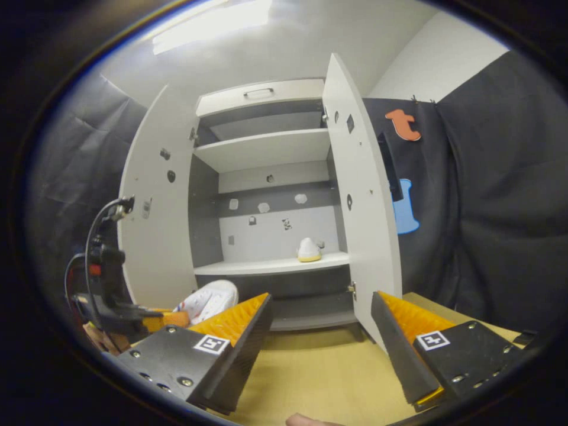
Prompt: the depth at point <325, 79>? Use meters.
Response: 0.614

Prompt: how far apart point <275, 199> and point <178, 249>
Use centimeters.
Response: 48.1

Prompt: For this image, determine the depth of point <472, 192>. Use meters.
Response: 0.642

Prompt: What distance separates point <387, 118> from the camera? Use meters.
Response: 0.892

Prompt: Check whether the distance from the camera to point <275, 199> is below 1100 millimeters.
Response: yes

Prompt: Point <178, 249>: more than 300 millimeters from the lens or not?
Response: yes

